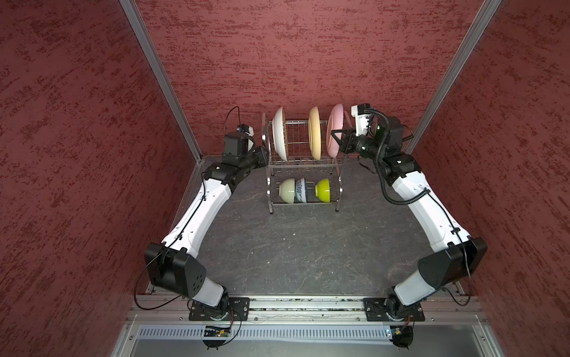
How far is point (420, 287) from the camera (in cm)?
55.3
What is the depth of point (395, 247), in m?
0.908
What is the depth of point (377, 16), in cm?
73.7
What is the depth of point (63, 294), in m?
0.532
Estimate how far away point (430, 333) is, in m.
0.727
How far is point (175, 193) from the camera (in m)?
1.037
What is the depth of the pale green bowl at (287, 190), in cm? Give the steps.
True size ~ 10.1 cm
Opposite edges: (287, 178), (287, 202)
Size in the image = 202 - 178 = 24 px
Focal length ~ 210 px
Distance from the camera = focal length * true size / size in the image = 210 * 10.1 / 24 = 88.4 cm
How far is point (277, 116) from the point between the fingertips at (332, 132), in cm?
19.7
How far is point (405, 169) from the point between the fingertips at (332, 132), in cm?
27.7
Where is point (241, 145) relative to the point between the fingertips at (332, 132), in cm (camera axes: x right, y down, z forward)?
-27.7, 6.4, -13.9
